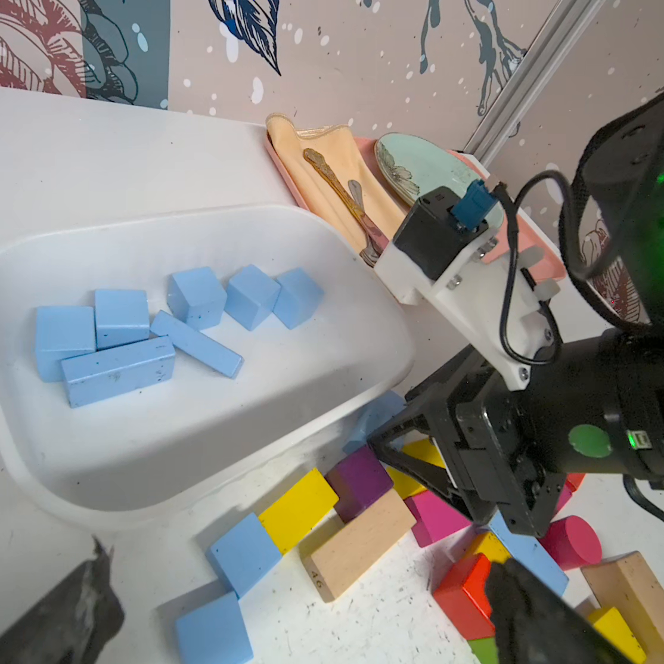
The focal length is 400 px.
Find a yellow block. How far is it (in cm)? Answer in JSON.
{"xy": [309, 500], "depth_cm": 24.3}
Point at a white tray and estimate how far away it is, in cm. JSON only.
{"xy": [114, 463], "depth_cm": 22.7}
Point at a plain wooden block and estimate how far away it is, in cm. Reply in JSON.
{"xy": [623, 582], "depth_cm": 27.4}
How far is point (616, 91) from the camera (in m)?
0.580
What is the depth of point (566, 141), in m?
0.644
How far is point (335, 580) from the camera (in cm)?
22.1
